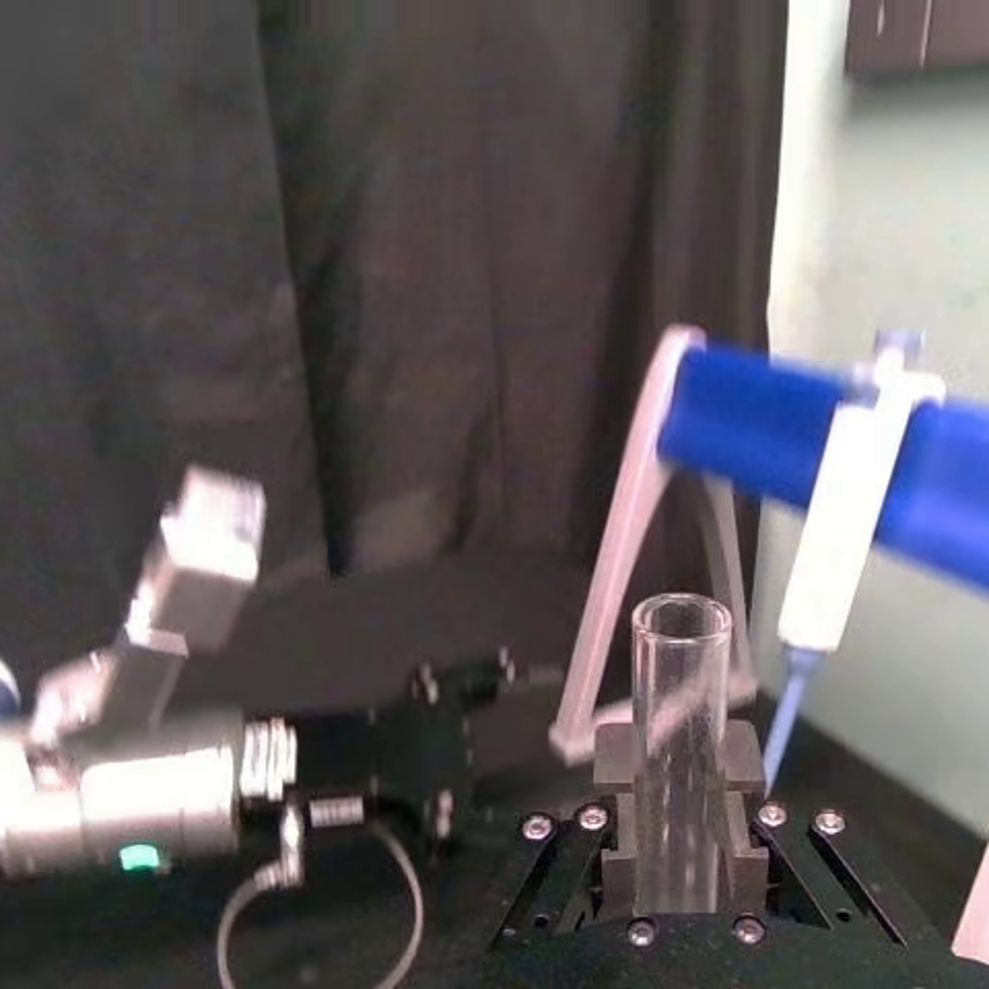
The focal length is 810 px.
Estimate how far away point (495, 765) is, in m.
0.528
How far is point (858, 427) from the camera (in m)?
0.339
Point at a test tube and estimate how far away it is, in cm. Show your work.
Pixel: (662, 783)
Edge pixels: (635, 754), (720, 754)
Size in the image = 720 - 635 = 85 px
Actual size: about 1.5 cm
Depth = focal length * actual size / size in the image = 810 * 1.5 / 85 = 14.3 cm
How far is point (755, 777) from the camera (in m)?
0.146
